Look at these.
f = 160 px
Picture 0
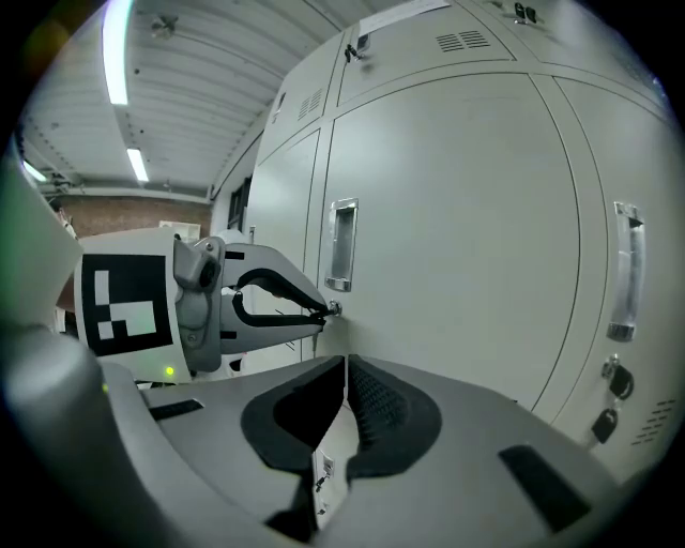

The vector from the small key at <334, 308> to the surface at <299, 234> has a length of 0.128 metres.
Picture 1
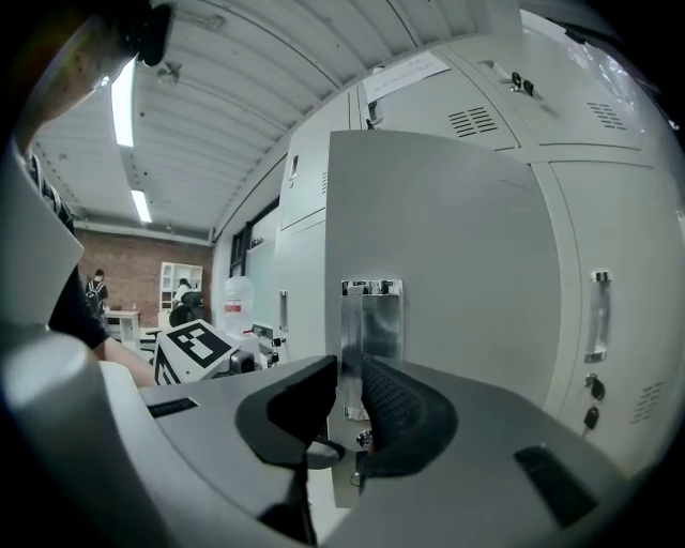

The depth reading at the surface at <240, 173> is 1.974 metres.
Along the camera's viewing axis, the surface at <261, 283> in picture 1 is 2.336 metres out.
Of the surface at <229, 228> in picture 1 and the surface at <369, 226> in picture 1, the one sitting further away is the surface at <229, 228> in picture 1.
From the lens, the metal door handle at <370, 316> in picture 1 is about 0.110 metres away.
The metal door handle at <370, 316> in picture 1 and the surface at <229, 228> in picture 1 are 4.243 metres apart.
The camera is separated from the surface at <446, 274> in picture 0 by 0.121 metres.
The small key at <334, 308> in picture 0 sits 0.193 metres from the camera.
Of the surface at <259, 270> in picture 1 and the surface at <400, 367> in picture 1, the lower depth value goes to the surface at <400, 367> in picture 1.
